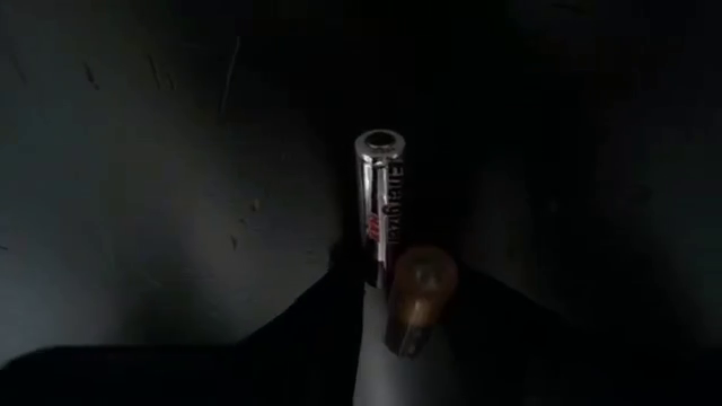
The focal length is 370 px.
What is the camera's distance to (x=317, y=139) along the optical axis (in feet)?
0.26

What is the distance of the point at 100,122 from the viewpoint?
0.08 m

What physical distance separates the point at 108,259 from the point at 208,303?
0.03m

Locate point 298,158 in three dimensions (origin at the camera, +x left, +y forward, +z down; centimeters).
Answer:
(1.5, 8.4, -1.1)

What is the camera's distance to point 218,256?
108 millimetres

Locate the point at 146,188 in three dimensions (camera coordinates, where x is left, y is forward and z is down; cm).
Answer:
(5.5, 9.2, -0.4)

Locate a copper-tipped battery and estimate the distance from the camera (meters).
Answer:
[416, 296], 0.084 meters

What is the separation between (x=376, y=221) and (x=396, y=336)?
31 mm

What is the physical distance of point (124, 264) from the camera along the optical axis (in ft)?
0.37

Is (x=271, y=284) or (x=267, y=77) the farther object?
(x=271, y=284)

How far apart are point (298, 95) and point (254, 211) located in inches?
1.37

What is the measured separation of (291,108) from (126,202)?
55 mm

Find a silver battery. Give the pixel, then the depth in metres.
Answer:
(379,193), 0.079 metres

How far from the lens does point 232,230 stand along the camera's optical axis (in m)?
0.10

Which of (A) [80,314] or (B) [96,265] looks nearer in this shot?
(B) [96,265]

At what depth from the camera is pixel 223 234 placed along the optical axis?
0.334 ft

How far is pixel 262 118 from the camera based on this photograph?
0.08m

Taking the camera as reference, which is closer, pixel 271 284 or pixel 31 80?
pixel 31 80

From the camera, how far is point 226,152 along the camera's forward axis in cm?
8.4
